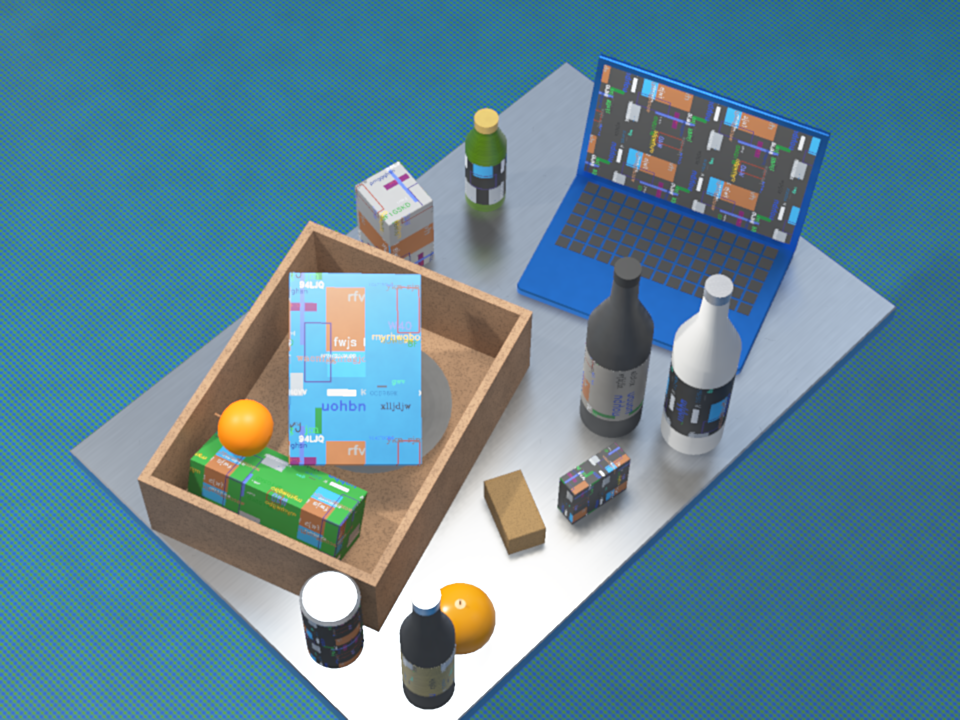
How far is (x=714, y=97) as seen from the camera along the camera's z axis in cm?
242.3

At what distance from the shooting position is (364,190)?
2421 millimetres

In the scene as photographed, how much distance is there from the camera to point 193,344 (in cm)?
343.7

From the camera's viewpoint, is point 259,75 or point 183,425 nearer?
point 183,425

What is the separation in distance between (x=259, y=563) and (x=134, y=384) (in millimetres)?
1218

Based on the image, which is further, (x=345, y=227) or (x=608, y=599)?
(x=345, y=227)

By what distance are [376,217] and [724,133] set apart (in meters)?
0.444

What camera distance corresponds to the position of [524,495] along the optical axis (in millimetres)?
2291

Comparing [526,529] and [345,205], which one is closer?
[526,529]

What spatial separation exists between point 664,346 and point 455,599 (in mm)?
462

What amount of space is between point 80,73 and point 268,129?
0.390 meters

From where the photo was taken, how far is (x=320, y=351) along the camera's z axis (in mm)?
2272

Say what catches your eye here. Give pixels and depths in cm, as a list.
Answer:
- bottle (485,163): 247.4 cm
- book (354,369): 227.4 cm

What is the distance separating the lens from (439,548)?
229.7 centimetres

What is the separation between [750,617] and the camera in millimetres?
3164

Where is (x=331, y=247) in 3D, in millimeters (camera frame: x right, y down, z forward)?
(-181, -137, 2405)

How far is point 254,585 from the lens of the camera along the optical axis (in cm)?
227.0

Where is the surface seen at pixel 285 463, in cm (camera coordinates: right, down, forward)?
(-22.4, 11.9, 227.1)
